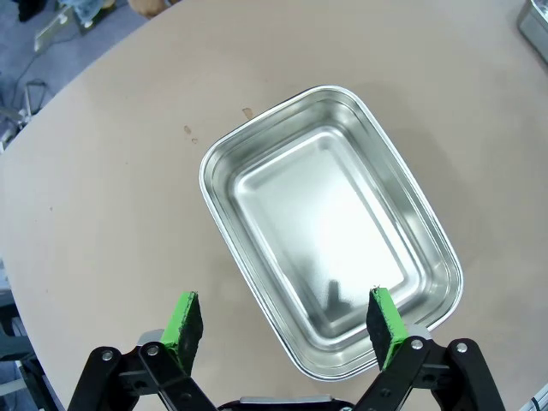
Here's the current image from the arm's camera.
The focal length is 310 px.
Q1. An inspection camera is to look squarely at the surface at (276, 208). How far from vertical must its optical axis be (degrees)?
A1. 0

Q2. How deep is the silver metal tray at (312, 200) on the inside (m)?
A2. 0.05

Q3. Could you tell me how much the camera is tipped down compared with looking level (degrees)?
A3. 79

